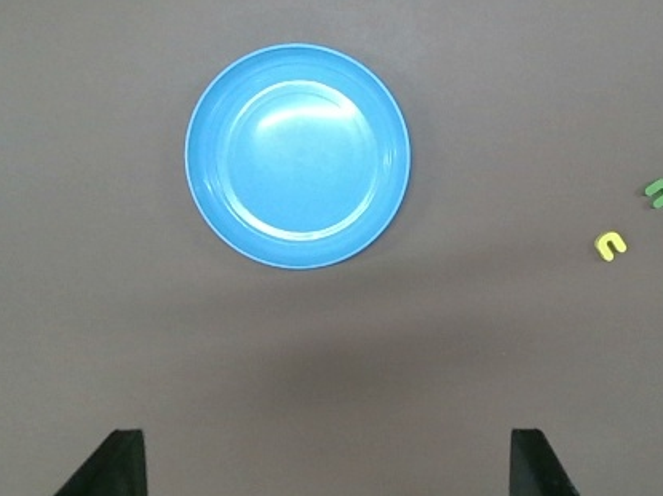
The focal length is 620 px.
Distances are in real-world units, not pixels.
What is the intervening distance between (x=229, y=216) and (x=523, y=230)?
27.0cm

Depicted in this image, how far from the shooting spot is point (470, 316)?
1.915 feet

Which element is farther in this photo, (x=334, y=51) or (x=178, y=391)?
(x=178, y=391)

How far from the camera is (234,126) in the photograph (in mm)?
553

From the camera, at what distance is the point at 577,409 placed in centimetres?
59.5

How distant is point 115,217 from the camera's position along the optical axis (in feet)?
1.901

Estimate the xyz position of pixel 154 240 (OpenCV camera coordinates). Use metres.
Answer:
(-0.163, -0.008, 0.582)

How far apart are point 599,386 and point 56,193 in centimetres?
54.3

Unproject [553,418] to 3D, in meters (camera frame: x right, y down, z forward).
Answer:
(0.216, 0.165, 0.598)

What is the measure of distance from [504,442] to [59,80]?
53.5 cm

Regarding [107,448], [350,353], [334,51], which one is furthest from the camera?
[350,353]

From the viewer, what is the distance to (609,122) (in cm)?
54.9

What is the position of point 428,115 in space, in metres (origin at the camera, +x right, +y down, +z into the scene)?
(0.089, -0.121, 0.554)

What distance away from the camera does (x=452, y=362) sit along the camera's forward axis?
0.592 metres

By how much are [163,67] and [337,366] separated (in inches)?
12.52

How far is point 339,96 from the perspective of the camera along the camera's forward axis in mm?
546

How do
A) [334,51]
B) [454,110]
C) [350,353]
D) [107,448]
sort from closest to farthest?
[107,448], [334,51], [454,110], [350,353]

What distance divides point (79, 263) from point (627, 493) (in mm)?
574

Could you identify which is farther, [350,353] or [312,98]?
[350,353]

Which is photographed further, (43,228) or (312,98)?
(43,228)

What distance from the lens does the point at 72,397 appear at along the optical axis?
61.0 cm

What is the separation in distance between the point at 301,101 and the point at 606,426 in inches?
16.83

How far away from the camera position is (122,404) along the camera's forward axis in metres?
0.609
